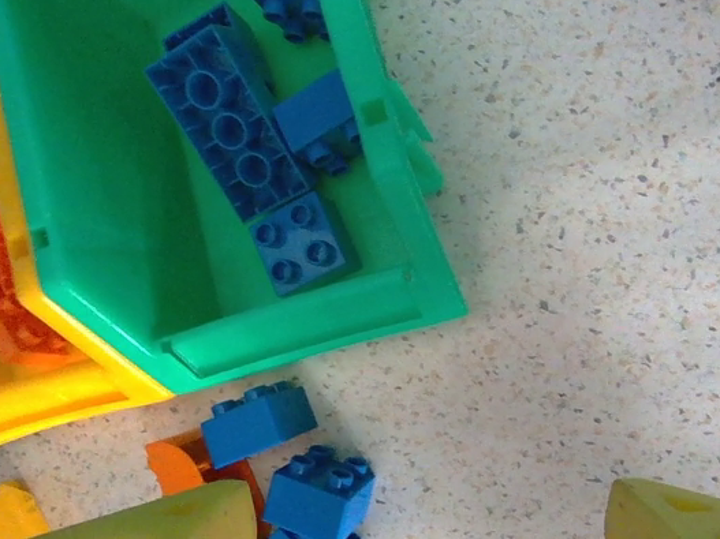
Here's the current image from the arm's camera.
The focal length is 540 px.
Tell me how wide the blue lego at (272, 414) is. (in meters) about 0.023 m
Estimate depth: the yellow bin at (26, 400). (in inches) about 8.3 in
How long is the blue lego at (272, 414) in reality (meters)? about 0.042 m
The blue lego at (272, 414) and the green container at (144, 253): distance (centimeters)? about 7.6 cm
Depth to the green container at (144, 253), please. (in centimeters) about 19.6 cm
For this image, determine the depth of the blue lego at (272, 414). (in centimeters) about 19.9 cm
